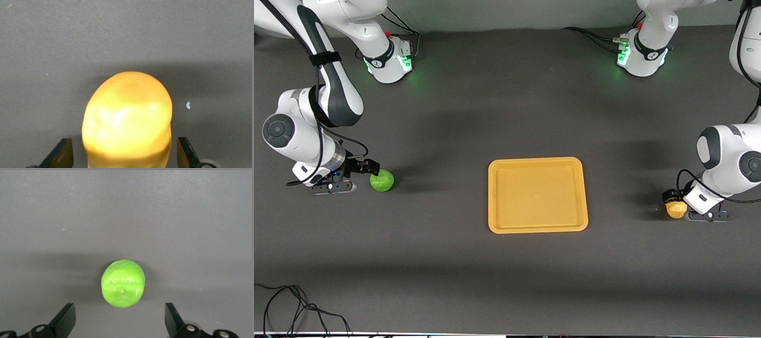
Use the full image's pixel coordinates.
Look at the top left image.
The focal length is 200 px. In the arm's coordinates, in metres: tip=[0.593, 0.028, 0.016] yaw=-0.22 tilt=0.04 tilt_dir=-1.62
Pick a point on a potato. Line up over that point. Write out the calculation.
Potato: pixel (127, 129)
Spot straight below the gripper: (125, 153)
Error right in the picture: about 0.003 m
Error up in the picture: about 0.030 m
Picture right, in the arm's axes = (cos(yaw), sin(yaw)) = (cos(-0.22), sin(-0.22)) = (0.976, -0.218)
Picture up, in the arm's axes = (-sin(yaw), cos(yaw)) = (0.218, 0.976)
Move = error right * picture right + error up * picture up = 0.003 * (0.976, -0.218) + 0.030 * (0.218, 0.976) = (0.009, 0.029) m
New position = tip + move = (0.593, 0.028) + (0.009, 0.029) = (0.602, 0.057) m
Length of the move = sqrt(0.009^2 + 0.029^2) = 0.030 m
Lined up already (within 0.02 m)? 0.030 >= 0.02, so no
